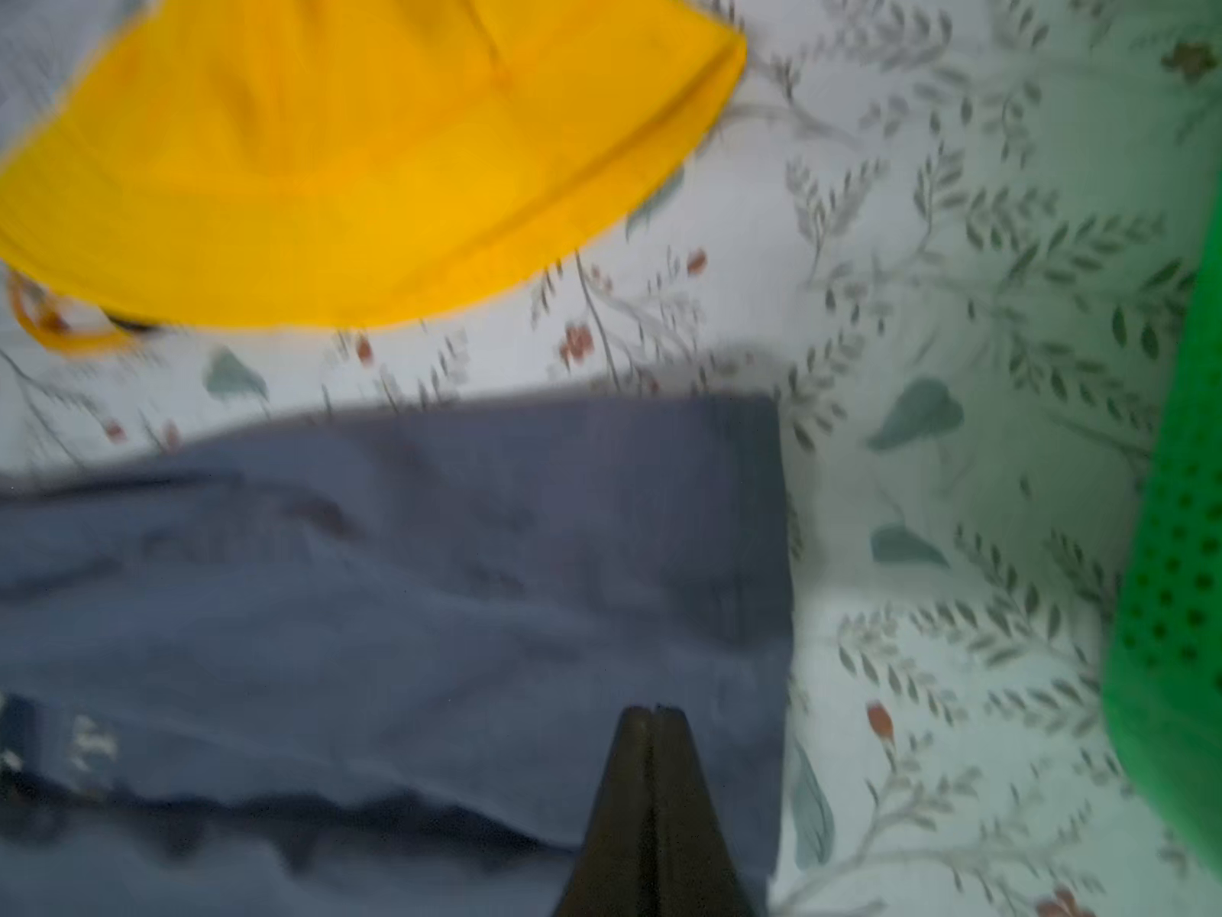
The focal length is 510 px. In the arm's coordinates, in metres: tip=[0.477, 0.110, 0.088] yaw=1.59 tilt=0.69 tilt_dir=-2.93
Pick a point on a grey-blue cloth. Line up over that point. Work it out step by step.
Grey-blue cloth: pixel (326, 638)
Going straight down, the gripper lands at: (682, 686)
Error right in the picture ≈ -0.114 m
Error up in the picture ≈ 0.008 m
Picture right, in the arm's axes = (cos(yaw), sin(yaw)) = (cos(1.59), sin(1.59)) = (-0.019, 1.000)
Picture up, in the arm's axes = (-sin(yaw), cos(yaw)) = (-1.000, -0.019)
Move = error right × picture right + error up × picture up = -0.114 × (-0.019, 1.000) + 0.008 × (-1.000, -0.019) = (-0.006, -0.114) m
Target = tip + move = (0.477, 0.110) + (-0.006, -0.114) = (0.471, -0.004) m
Distance to move = √((-0.006)² + (-0.114)²) = 0.114 m
Lined up to begin with (within 0.02 m)? 0.114 ≥ 0.02, so no
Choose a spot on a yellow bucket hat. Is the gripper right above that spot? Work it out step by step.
Yellow bucket hat: pixel (316, 163)
Going straight down, the gripper lands at: (682, 686)
Error right in the picture ≈ -0.141 m
Error up in the picture ≈ 0.170 m
Picture right, in the arm's axes = (cos(yaw), sin(yaw)) = (cos(1.59), sin(1.59)) = (-0.019, 1.000)
Picture up, in the arm's axes = (-sin(yaw), cos(yaw)) = (-1.000, -0.019)
Move = error right × picture right + error up × picture up = -0.141 × (-0.019, 1.000) + 0.170 × (-1.000, -0.019) = (-0.167, -0.144) m
Target = tip + move = (0.477, 0.110) + (-0.167, -0.144) = (0.310, -0.034) m
Distance to move = √((-0.167)² + (-0.144)²) = 0.221 m
Lined up (within 0.02 m)? 0.221 ≥ 0.02, so no
